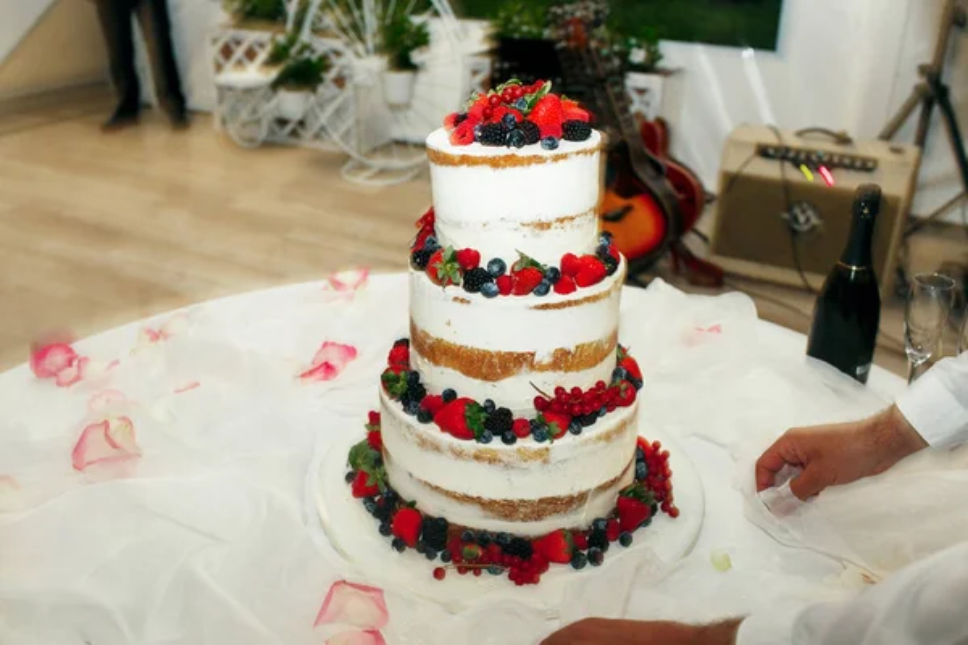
How wide must the gripper open to fit around the wine glass at [926, 318]?
0.06m.

In the real world, how wide is the champagne bottle?
0.09m.

What's the depth of the wine glass at [926, 318] in this frame?
1.83m.

What's the camera's distance to the champagne bottle?
1.96m.

How long is the champagne bottle please?
0.27m.

